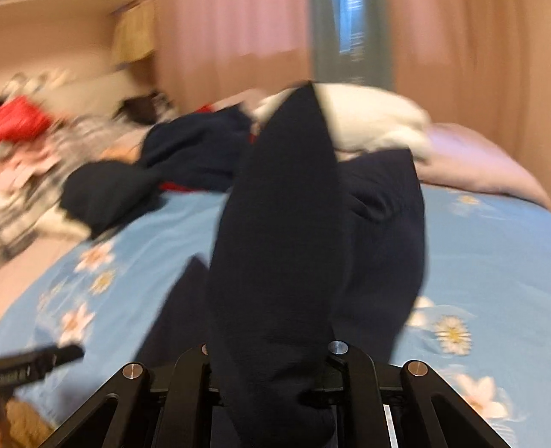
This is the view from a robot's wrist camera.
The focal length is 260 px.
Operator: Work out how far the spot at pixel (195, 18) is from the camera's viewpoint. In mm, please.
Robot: 1141 mm
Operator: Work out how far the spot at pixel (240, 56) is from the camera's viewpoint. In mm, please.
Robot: 1261 mm
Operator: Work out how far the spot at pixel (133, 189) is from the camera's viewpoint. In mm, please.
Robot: 551 mm
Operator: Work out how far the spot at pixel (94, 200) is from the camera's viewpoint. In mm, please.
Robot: 498 mm
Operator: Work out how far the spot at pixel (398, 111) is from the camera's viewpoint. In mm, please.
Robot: 651 mm
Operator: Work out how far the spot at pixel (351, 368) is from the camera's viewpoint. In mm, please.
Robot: 70 mm
